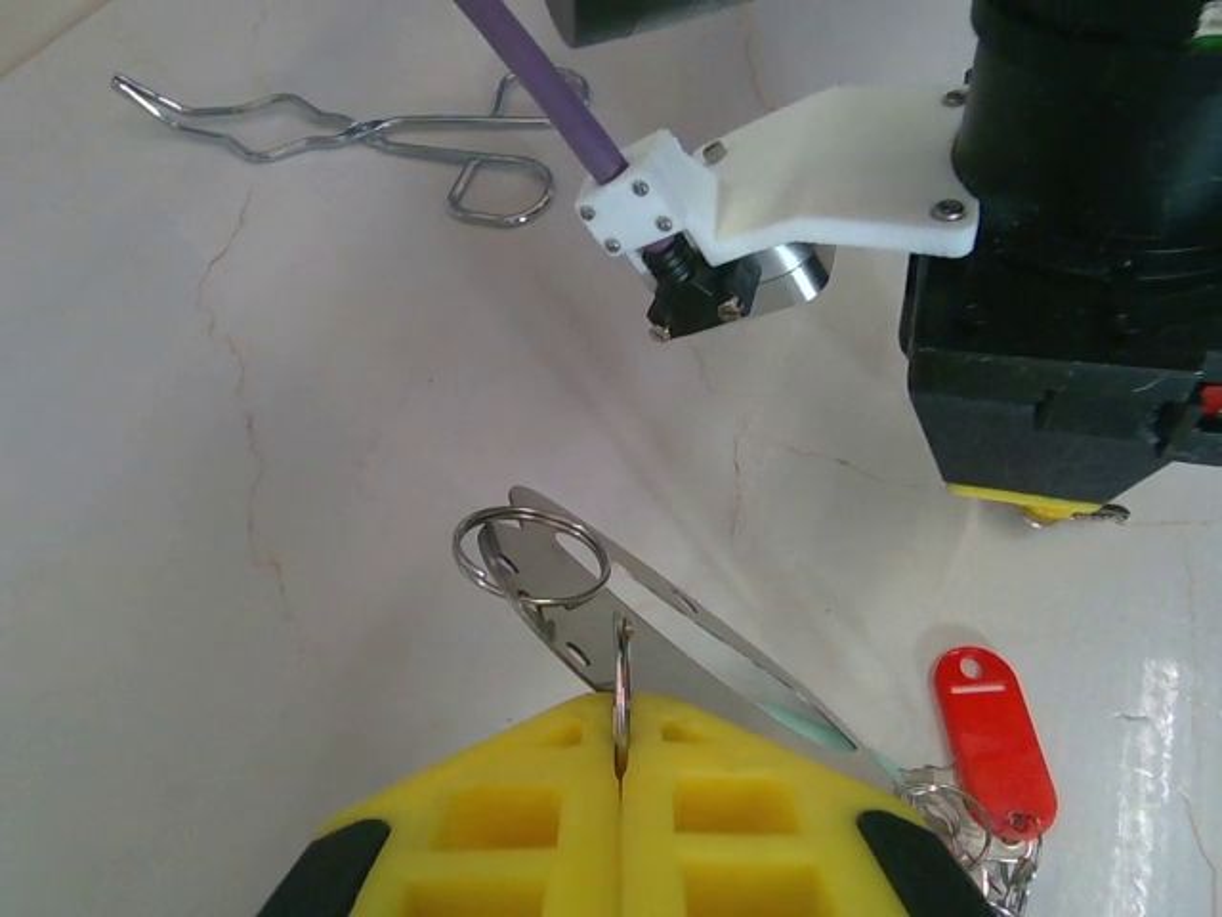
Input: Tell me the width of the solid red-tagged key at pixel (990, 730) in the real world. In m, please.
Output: roughly 0.022 meters
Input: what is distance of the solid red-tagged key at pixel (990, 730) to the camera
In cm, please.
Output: roughly 19.7 centimeters
